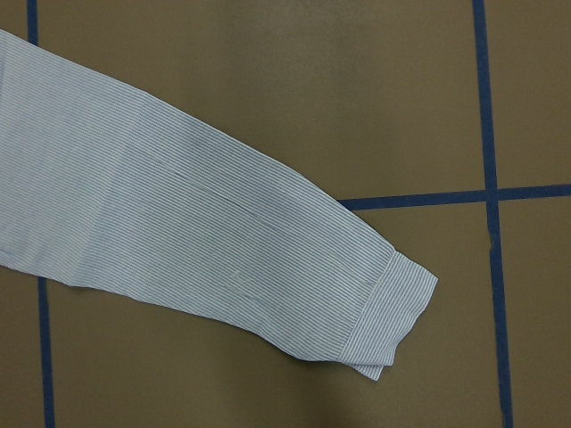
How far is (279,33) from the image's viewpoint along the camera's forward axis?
1.198 ft

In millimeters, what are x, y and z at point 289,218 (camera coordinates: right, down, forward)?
(3, 5, 362)

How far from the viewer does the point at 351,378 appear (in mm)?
360

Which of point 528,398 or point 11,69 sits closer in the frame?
point 528,398

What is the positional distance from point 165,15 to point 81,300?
27.0 cm

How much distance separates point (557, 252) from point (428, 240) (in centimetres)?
10.6

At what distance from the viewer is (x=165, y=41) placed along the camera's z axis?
1.222 ft

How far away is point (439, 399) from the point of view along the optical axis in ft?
1.16

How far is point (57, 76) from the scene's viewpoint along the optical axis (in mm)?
379

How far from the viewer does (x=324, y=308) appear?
0.35 metres

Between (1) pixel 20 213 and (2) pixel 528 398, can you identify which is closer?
(2) pixel 528 398

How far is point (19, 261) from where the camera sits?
38.0 centimetres

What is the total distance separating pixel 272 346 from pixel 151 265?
0.428ft

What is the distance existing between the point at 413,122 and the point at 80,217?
30.9cm

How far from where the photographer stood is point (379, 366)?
354 millimetres

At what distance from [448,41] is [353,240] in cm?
19.0

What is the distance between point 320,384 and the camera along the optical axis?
1.184ft

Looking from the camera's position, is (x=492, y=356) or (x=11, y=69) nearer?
(x=492, y=356)

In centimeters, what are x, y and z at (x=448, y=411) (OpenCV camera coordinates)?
(13.8, 17.0, 35.1)

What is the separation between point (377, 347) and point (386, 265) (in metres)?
0.07

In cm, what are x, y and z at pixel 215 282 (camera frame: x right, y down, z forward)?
(-6.3, 6.2, 36.6)
